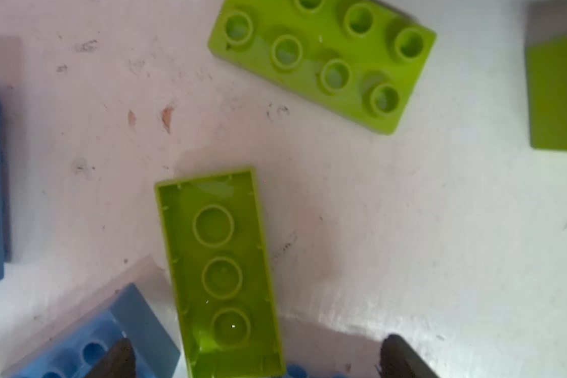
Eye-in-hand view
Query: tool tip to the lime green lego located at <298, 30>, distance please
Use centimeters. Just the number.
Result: 9.2
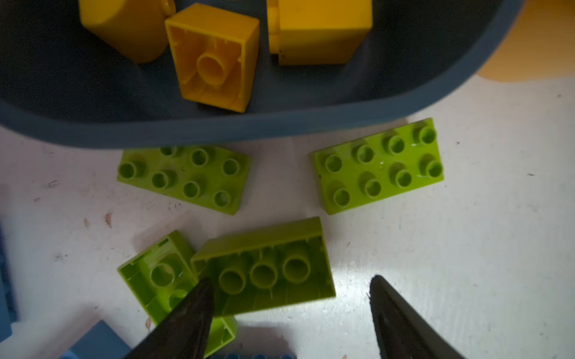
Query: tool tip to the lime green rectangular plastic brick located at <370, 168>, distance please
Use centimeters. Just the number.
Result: 6.9
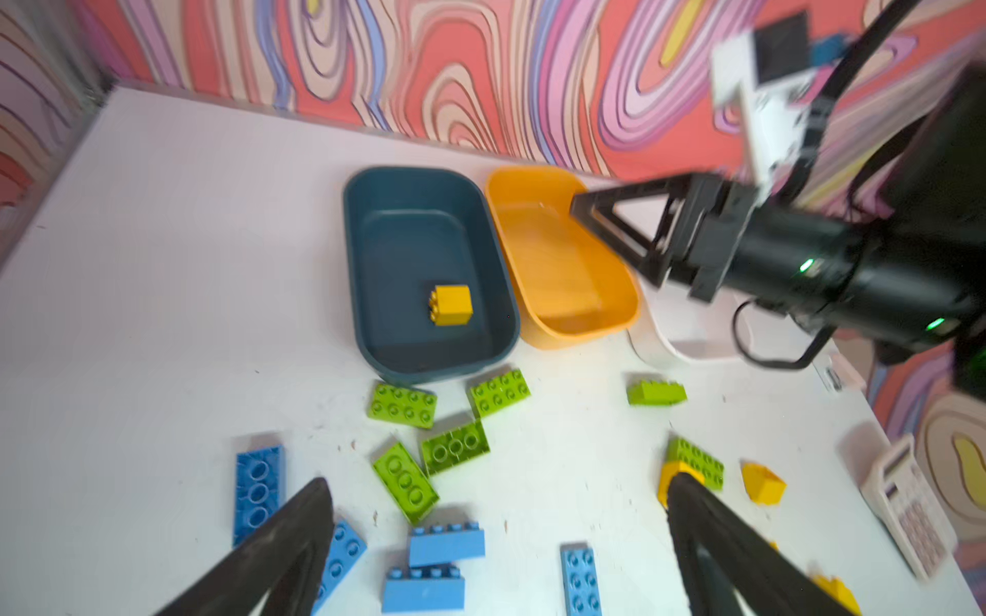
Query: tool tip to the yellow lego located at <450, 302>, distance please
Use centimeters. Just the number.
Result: 30.1
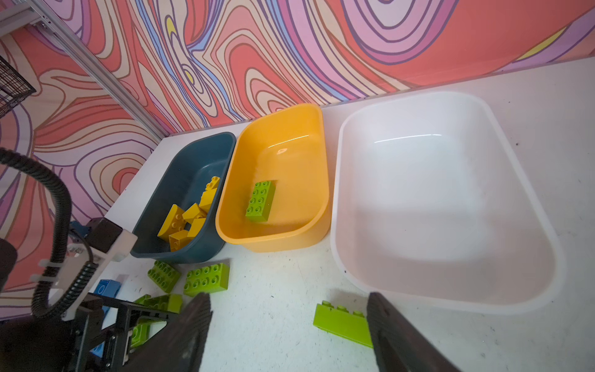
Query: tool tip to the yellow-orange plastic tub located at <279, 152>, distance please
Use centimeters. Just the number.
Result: 35.1
